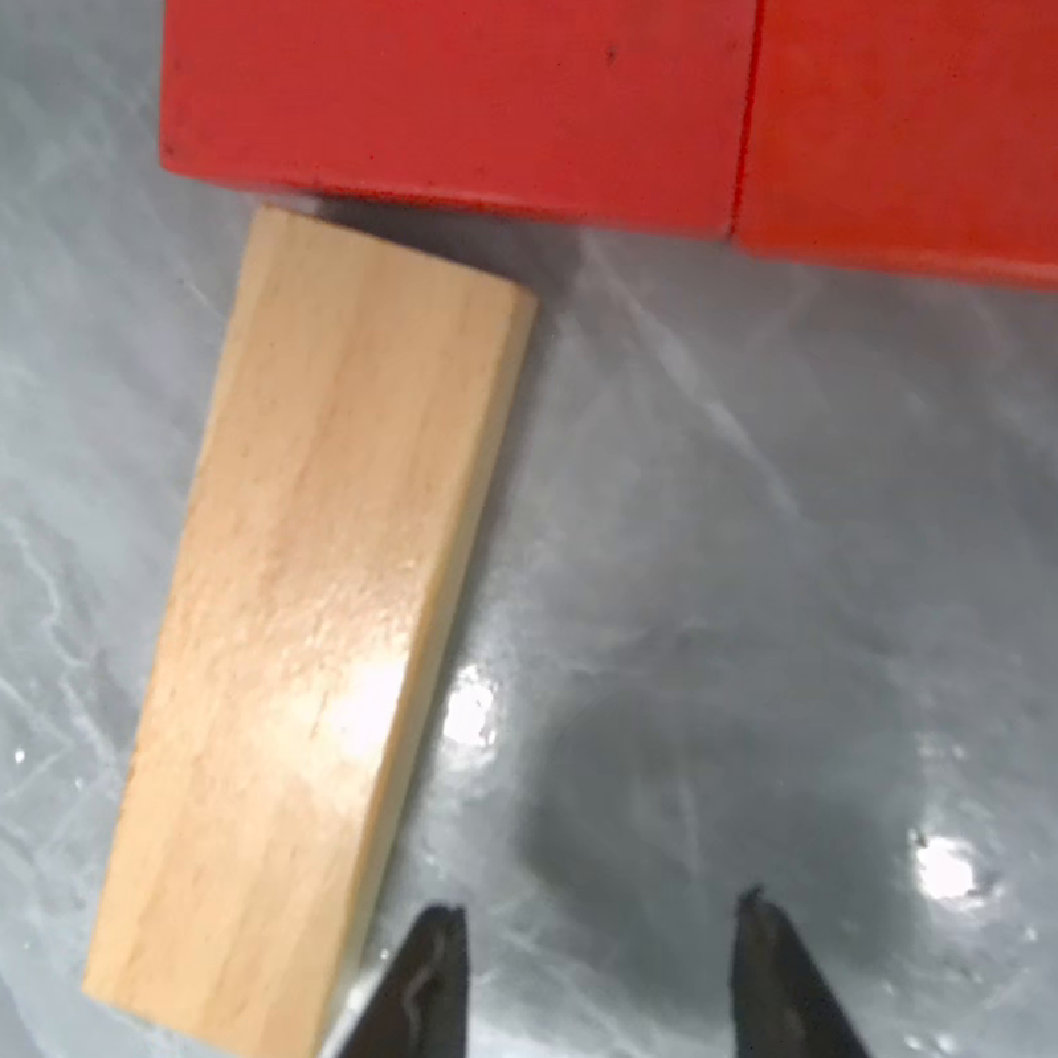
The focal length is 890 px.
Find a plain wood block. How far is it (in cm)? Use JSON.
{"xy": [321, 623], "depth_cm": 9.6}
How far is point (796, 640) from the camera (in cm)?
10.5
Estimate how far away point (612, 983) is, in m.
0.112
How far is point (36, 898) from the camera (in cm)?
12.0
